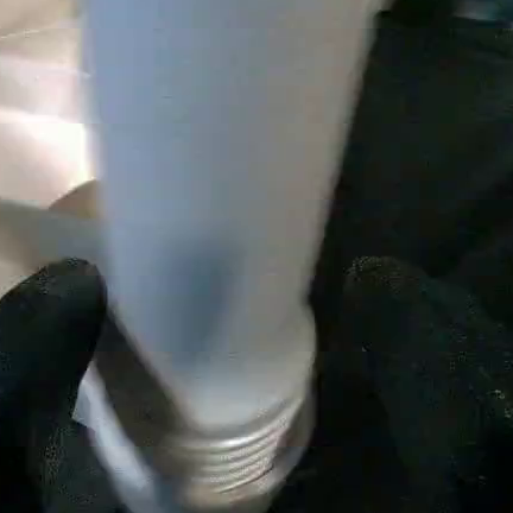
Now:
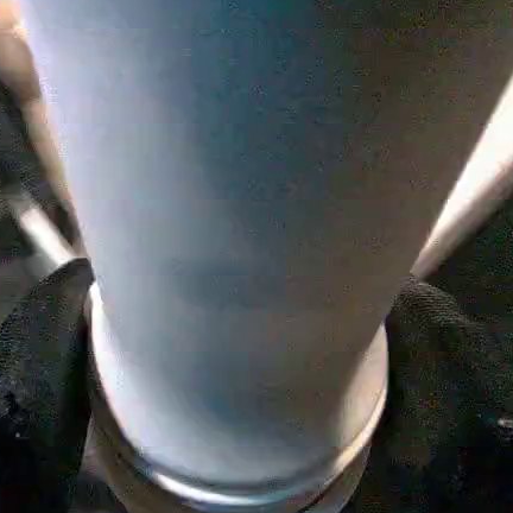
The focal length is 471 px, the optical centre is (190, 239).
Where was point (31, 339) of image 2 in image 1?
on the gripper
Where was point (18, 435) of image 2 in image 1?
on the gripper
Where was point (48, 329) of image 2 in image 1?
on the gripper
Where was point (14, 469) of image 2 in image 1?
on the gripper
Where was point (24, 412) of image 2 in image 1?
on the gripper
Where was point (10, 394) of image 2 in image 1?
on the gripper
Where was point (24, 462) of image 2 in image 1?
on the gripper
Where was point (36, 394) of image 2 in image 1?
on the gripper
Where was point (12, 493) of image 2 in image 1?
on the gripper
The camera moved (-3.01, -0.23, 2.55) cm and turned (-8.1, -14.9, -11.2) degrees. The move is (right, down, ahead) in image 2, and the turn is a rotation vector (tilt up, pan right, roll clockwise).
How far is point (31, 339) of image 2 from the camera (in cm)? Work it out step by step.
In image 1: it moves with the camera, so can't triangulate
Depth: about 7.7 cm
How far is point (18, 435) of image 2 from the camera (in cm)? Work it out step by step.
In image 1: it moves with the camera, so can't triangulate
Depth: about 6.6 cm
